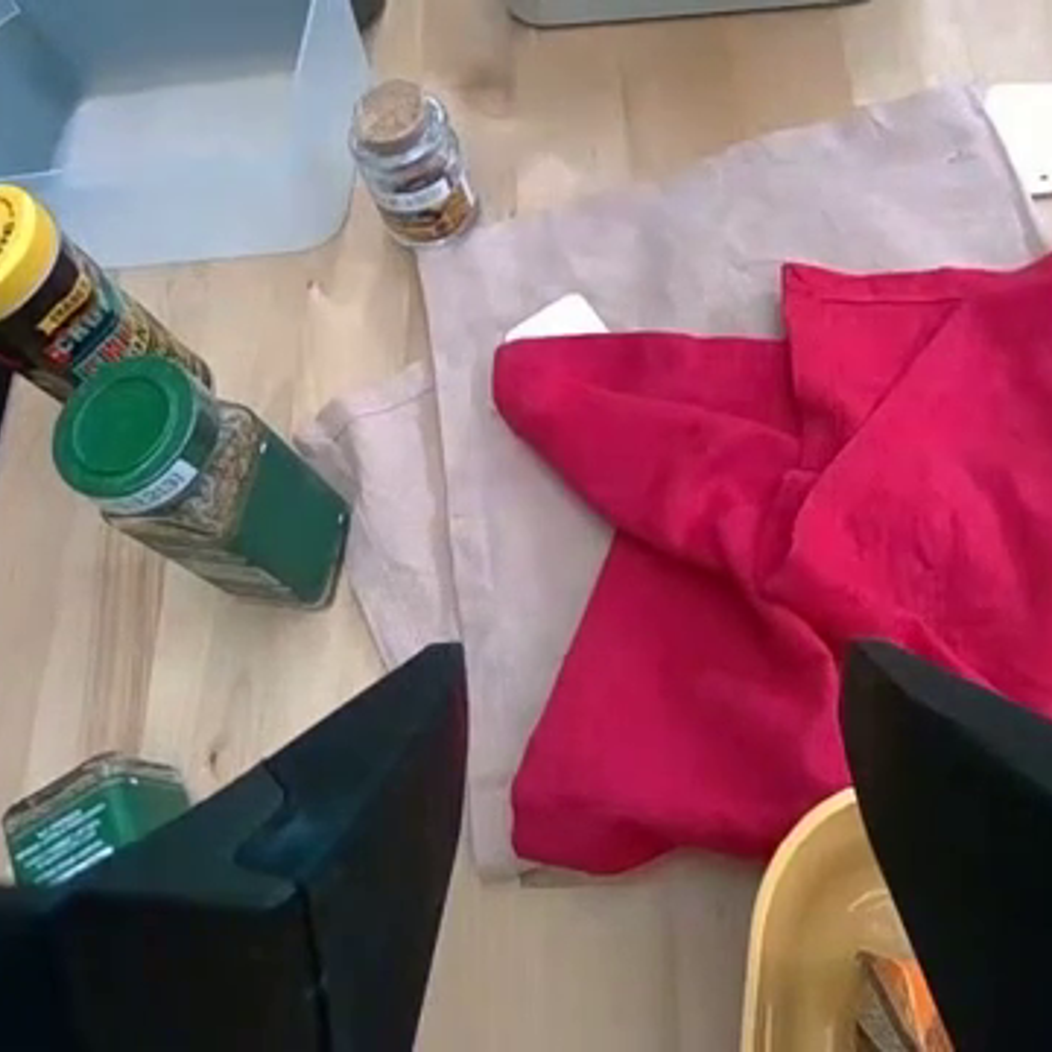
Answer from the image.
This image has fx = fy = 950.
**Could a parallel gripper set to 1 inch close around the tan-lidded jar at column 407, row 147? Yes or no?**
no

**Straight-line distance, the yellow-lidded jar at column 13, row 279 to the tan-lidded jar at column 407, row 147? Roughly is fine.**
approximately 6 inches

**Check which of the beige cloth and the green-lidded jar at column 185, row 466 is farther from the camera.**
the beige cloth

